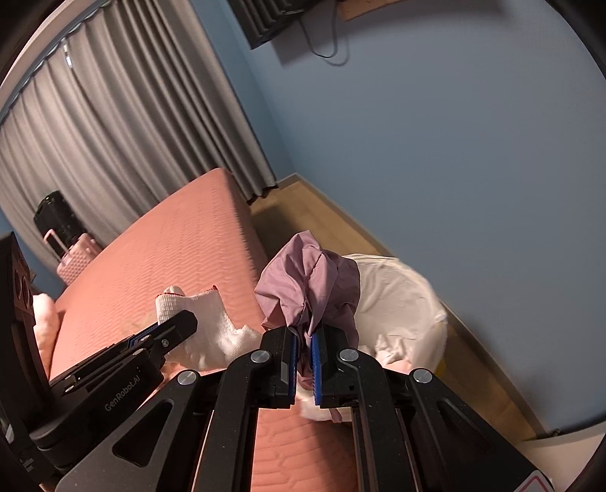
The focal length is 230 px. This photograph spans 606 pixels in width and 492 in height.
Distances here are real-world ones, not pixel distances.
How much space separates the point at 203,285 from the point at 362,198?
736mm

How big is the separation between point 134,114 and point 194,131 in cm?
49.4

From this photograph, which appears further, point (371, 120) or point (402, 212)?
point (402, 212)

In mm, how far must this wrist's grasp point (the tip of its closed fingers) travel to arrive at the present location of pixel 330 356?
47

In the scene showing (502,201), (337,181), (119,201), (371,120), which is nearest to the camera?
(502,201)

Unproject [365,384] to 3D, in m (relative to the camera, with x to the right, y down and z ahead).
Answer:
(0.019, 0.041, 0.064)

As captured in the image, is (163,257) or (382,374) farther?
(163,257)

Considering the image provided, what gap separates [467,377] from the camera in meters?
0.552

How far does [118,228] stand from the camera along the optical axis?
56.33 inches

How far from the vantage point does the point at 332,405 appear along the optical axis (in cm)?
6.8

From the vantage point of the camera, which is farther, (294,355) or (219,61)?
(219,61)

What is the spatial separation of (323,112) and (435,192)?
0.559m

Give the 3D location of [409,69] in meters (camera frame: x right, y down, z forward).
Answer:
(0.220, -0.386, 0.337)

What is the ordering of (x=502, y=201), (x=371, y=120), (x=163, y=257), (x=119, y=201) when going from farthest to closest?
(x=119, y=201)
(x=163, y=257)
(x=371, y=120)
(x=502, y=201)

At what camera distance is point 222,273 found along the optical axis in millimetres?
499

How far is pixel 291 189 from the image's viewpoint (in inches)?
68.69

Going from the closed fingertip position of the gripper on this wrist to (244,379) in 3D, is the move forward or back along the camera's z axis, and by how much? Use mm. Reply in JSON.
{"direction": "back", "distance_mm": 62}

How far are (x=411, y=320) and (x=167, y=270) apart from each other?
2.069 feet

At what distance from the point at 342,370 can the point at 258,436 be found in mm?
271

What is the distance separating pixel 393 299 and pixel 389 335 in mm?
121

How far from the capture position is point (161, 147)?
1.272 metres

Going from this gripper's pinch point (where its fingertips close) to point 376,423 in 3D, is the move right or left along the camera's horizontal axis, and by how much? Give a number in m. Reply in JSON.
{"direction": "right", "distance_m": 0.018}

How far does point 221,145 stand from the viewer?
145.2 centimetres

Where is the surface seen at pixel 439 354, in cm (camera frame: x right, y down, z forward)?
(16.4, 12.1, 23.1)

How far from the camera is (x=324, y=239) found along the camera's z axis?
1.231 meters

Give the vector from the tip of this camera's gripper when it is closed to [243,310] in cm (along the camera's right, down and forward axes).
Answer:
(-11.1, 6.6, 27.7)

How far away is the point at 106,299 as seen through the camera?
0.639 meters
